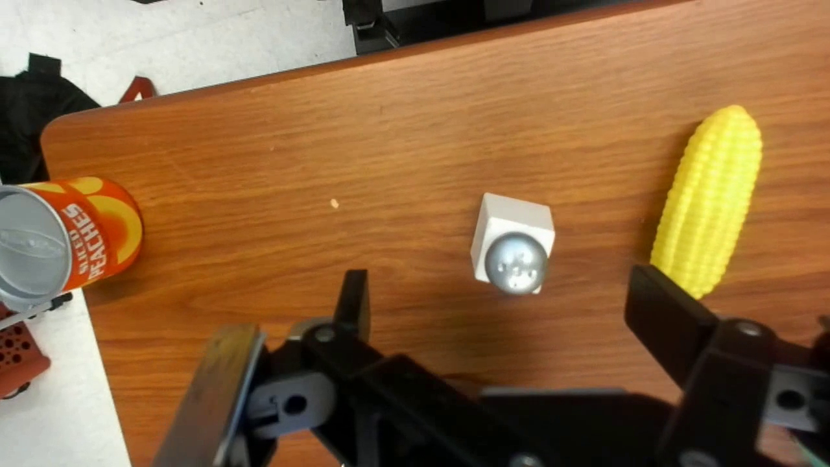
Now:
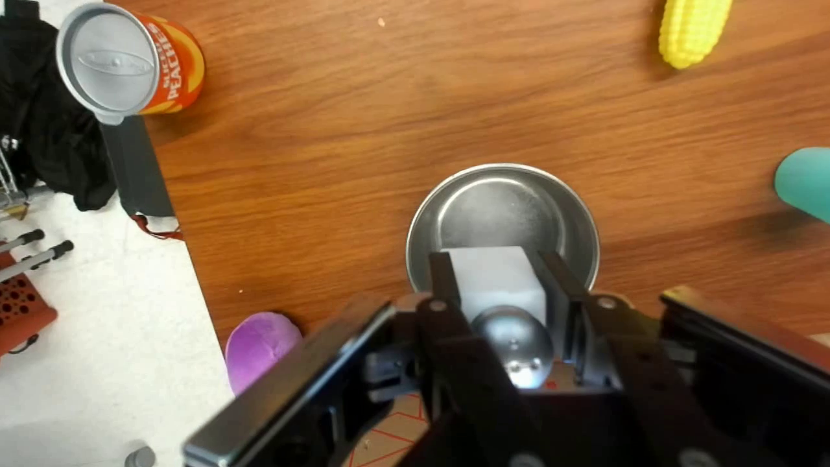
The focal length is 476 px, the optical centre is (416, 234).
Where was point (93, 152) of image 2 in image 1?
hidden
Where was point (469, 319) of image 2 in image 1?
on the gripper
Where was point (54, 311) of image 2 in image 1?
[48, 360]
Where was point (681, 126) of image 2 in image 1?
hidden
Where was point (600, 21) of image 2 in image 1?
[582, 228]
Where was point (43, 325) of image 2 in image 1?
[35, 374]
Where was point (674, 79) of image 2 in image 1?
hidden
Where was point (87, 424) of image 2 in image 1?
out of view
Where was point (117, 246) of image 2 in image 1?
hidden
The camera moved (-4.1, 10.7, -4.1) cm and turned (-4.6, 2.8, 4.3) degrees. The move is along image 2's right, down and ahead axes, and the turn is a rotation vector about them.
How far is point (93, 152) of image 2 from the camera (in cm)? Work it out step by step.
Match in image 1: hidden, so can't triangulate
Estimated depth ≈ 114.5 cm
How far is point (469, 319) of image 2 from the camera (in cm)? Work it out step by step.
Match in image 1: it moves with the camera, so can't triangulate
Estimated depth ≈ 12.4 cm
